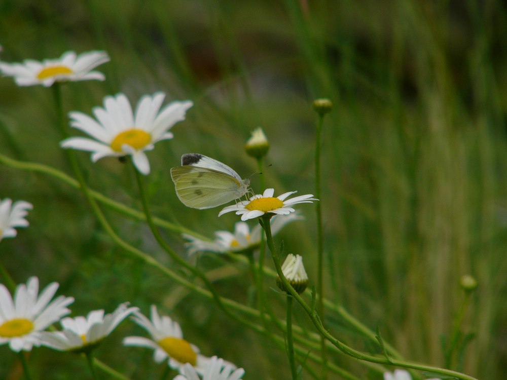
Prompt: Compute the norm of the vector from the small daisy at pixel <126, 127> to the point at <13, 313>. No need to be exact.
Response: roughly 3 in

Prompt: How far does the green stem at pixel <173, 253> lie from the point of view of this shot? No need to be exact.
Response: roughly 10 in

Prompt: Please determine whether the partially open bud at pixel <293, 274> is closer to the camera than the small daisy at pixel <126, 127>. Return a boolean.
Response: true

